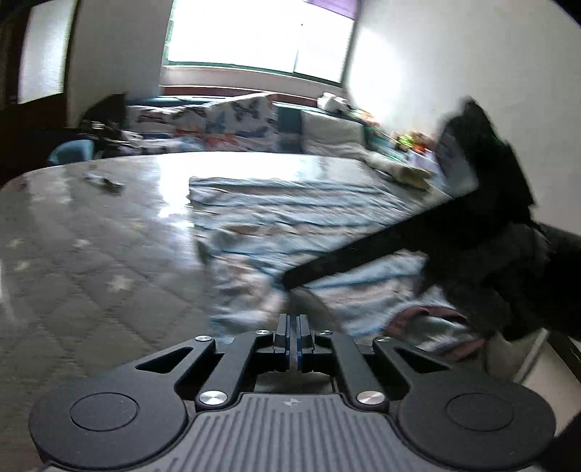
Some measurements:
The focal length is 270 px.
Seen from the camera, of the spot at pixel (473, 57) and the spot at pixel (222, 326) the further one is the spot at pixel (473, 57).
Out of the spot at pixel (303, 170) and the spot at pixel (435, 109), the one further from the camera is the spot at pixel (435, 109).
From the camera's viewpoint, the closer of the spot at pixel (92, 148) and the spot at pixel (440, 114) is the spot at pixel (92, 148).
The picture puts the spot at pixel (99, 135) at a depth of 112.2 centimeters.
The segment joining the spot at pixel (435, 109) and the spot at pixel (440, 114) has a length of 7.0 centimeters.
